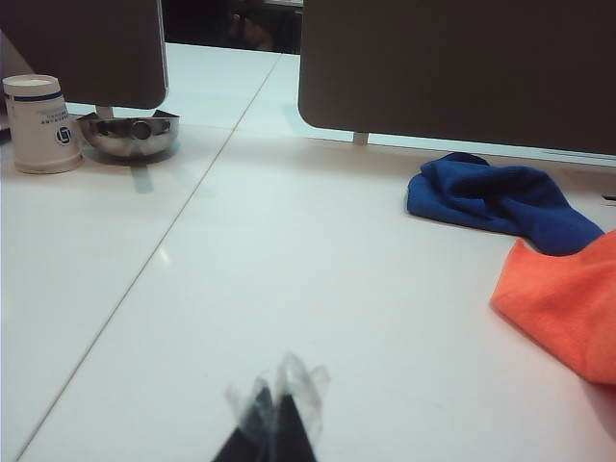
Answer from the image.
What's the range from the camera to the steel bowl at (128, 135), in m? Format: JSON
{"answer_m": 0.527}

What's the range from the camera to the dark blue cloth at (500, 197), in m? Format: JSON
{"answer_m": 0.489}

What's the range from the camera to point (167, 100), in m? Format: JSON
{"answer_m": 0.805}

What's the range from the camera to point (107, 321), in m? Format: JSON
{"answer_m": 0.314}

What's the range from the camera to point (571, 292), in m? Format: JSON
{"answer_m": 0.323}

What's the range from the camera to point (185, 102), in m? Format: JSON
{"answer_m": 0.807}

